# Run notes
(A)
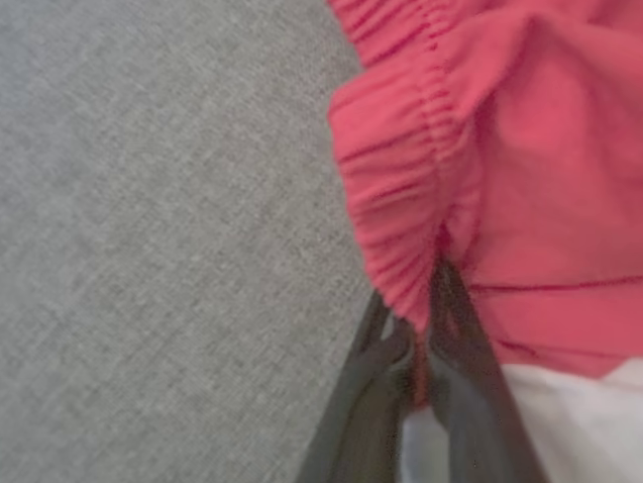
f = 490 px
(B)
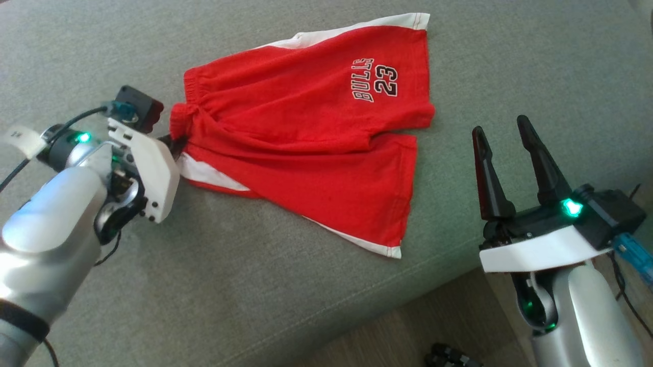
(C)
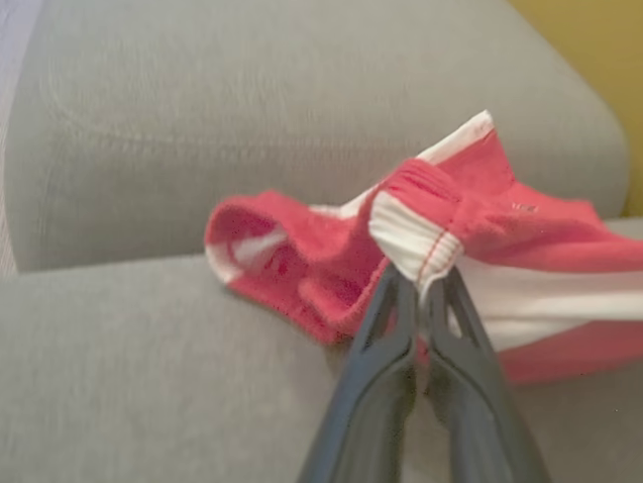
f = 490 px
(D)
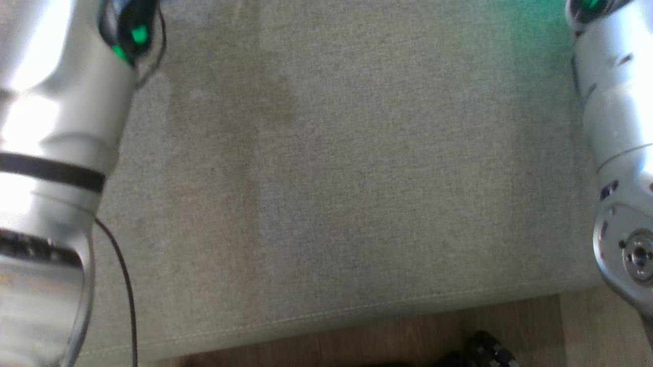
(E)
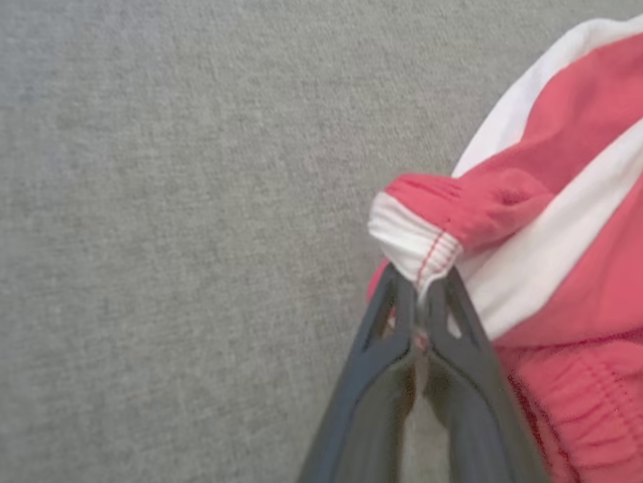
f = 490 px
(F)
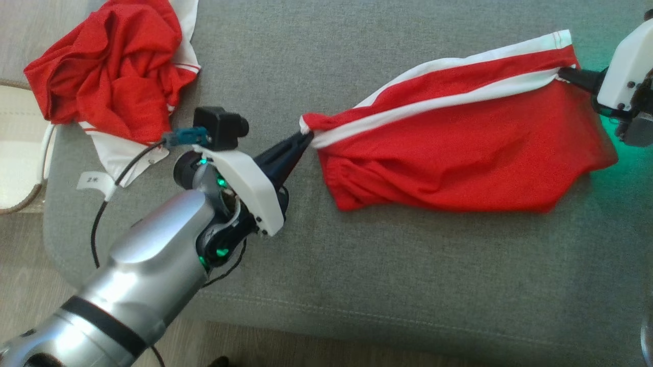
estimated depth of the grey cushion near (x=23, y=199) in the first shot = 123 millimetres.
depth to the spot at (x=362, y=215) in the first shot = 80 millimetres.
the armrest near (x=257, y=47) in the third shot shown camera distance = 386 millimetres.
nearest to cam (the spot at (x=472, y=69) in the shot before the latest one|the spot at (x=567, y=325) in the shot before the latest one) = The spot at (x=567, y=325) in the shot before the latest one.
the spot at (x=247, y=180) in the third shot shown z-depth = 354 millimetres.
